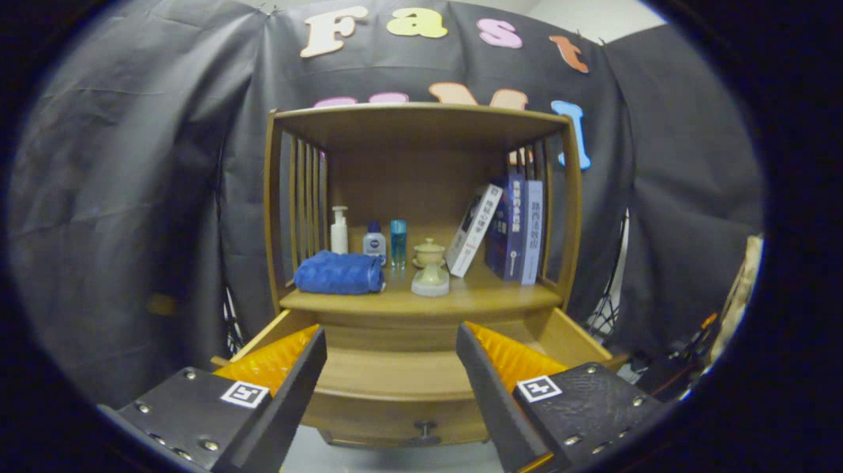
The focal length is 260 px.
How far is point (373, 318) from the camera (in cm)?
55.5
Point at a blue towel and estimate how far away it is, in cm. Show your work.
Pixel: (335, 273)
Opposite edges: (297, 270), (383, 274)
Span in pixels = sqrt((383 - 297)**2 + (274 - 270)**2) = 86 px
True span ~ 16.9 cm
Distance from the camera = focal length * true span / span in pixels = 260 * 16.9 / 86 = 51.1 cm
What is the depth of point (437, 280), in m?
0.482
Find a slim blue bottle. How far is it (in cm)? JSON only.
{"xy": [398, 225], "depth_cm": 66.0}
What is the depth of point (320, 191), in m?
0.678
